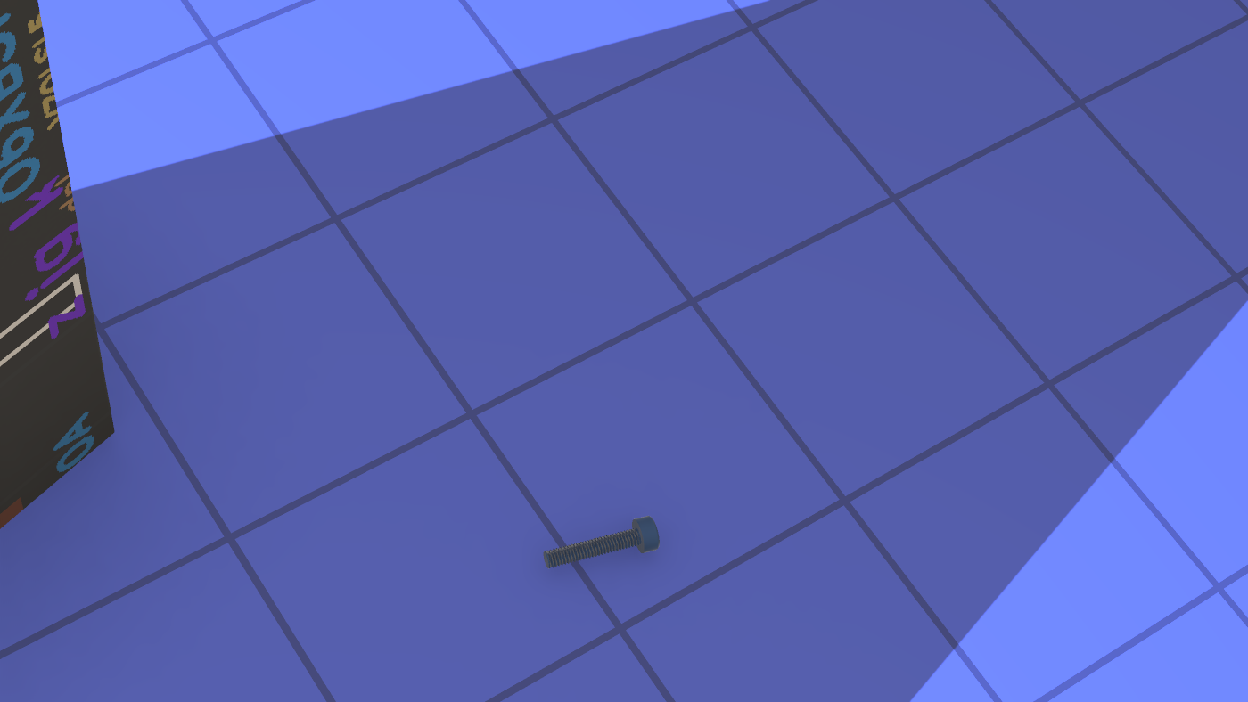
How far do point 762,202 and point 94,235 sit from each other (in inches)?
4.63

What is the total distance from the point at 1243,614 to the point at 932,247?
8.4 cm

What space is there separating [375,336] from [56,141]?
0.094 meters

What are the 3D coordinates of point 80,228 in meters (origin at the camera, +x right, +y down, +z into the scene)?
(-0.093, -0.021, 0.371)

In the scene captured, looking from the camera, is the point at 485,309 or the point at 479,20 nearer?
the point at 485,309

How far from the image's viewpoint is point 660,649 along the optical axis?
13.52 inches

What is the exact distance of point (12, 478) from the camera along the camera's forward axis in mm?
333

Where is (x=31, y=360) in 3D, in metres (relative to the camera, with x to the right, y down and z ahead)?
(-0.086, 0.001, 0.314)

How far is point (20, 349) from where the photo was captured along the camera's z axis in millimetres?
310

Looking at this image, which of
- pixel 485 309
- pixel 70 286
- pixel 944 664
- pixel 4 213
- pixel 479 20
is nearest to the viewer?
pixel 4 213

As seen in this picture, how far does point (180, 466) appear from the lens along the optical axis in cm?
35.0

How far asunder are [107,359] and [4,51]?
0.346ft

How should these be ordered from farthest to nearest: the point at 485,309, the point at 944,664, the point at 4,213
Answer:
the point at 485,309 > the point at 944,664 > the point at 4,213

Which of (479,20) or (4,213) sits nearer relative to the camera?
(4,213)

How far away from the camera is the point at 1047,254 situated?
39.2 cm

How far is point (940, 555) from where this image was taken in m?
0.358

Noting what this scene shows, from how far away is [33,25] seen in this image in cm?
26.2

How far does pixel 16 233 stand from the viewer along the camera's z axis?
0.289 m

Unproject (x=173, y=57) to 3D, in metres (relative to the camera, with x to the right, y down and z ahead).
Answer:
(-0.082, -0.053, 0.392)

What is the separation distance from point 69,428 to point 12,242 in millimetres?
55

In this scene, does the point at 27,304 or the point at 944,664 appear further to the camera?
the point at 944,664

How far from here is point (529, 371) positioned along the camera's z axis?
0.367 metres
